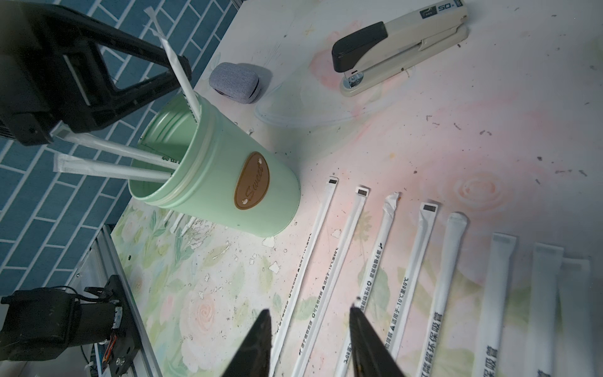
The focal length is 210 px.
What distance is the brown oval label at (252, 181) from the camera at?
About 8.5in from the camera.

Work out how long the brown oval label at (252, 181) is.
It comes to about 2.2in.

